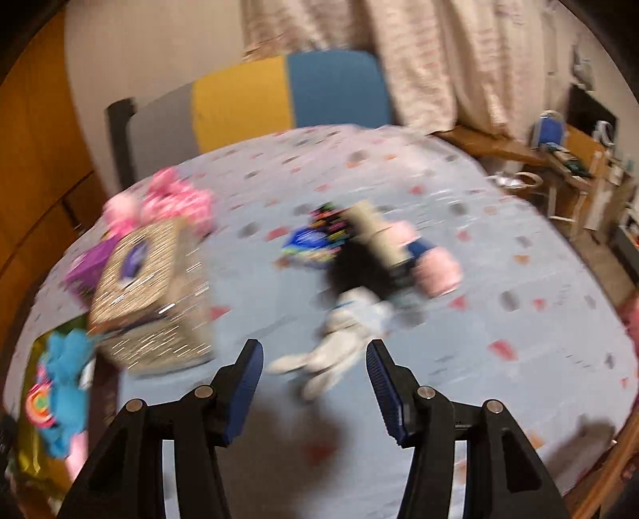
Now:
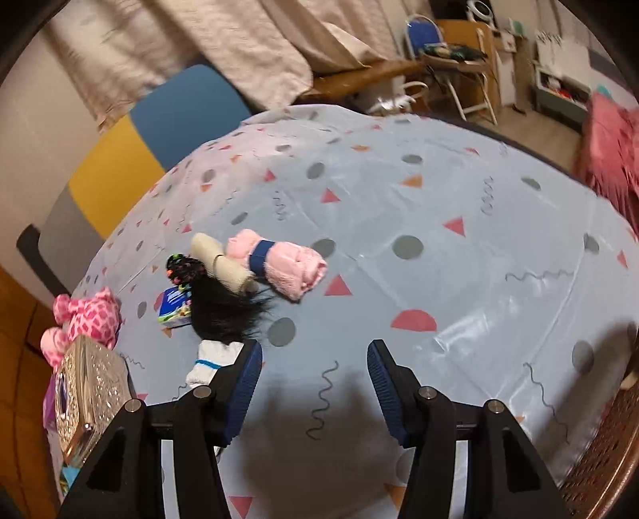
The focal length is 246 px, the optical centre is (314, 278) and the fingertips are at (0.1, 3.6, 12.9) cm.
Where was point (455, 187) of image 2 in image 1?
[546, 278]
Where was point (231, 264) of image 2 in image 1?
[392, 242]
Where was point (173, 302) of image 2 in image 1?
[302, 243]
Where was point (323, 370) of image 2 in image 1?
[436, 359]
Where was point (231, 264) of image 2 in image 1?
[390, 244]
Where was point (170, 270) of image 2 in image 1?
[324, 215]
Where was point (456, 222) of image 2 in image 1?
[541, 301]
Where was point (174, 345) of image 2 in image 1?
[287, 279]
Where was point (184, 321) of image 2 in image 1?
[312, 264]
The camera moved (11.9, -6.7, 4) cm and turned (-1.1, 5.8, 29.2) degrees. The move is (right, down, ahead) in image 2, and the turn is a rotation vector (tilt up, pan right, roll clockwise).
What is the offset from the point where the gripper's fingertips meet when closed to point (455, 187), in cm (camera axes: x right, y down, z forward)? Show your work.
Same point in image 1: (546, 278)
Lens distortion: too large to triangulate
Depth ~ 24.8 cm
Right of the camera ~ 17.2 cm
Down from the camera ~ -11.1 cm
From the fingertips = (right, down, depth) - fingertips = (17.2, -11.1, 24.8) - (0.1, 3.6, 12.9) = (17.1, -14.7, 11.9) cm
Between the fingers? no
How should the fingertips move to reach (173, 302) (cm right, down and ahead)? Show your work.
Same point in image 1: (302, 243)
Lens distortion: too large to triangulate
Depth ~ 27.8 cm
Right of the camera ~ -18.0 cm
Down from the camera ~ 3.1 cm
From the fingertips = (right, down, depth) - fingertips = (-18.0, 3.1, 27.8) - (0.1, 3.6, 12.9) = (-18.1, -0.5, 14.9) cm
Between the fingers? no
